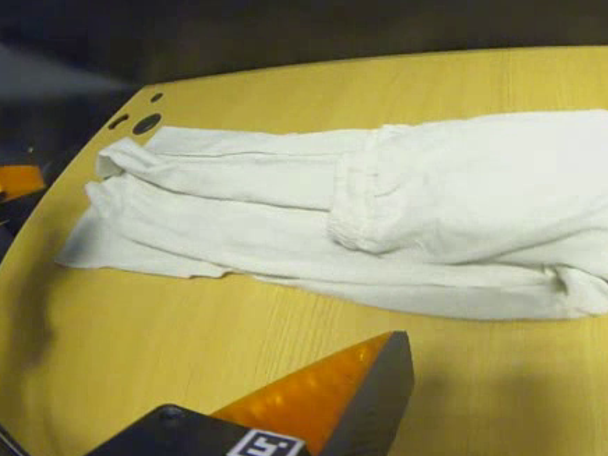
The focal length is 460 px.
Operator: how far apart the gathered waistband at <357, 188> and the spot at <293, 426>
Robot: 297 millimetres or so.
Operator: Find the difference in distance from the camera, the spot at <198, 200> versus the gathered waistband at <357, 188>.
Robot: By about 128 millimetres.
Operator: Please tell me the depth of the spot at <194, 175> as seen from the camera.
Robot: Estimated at 526 millimetres.
Operator: What depth would a depth sensor at the camera report for the spot at <586, 343>?
Robot: Its depth is about 246 millimetres.
Operator: Is the separation between the spot at <293, 426> and the camera under 300 millimetres? Write 1 for yes and 0 for no.
Robot: 1
Operator: Checking: how far is the spot at <586, 343> from the spot at <243, 183>?
Robot: Straight line: 370 millimetres.
